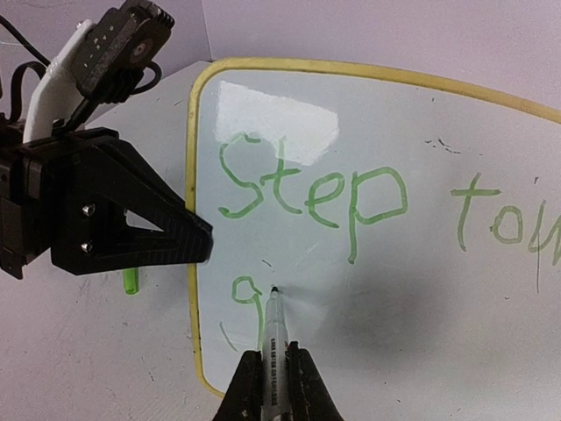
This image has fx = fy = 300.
Which is the far one, pixel x=380, y=395 or pixel x=270, y=132?

pixel x=380, y=395

what depth is pixel x=372, y=120 at
Give it in cm.

11.3

Camera-to-pixel x=161, y=35 range in cm?

12.4

How far is pixel x=316, y=396 from where the picture was taken in cm?

6.5

How far away does pixel x=397, y=223 sit from the point where this was shot in cm?

12.1

Less than 9 cm from the camera: is that where pixel x=330, y=122 is? (Y/N)

N.

From pixel x=270, y=132, how far is pixel x=330, y=122 in cm?

2.6

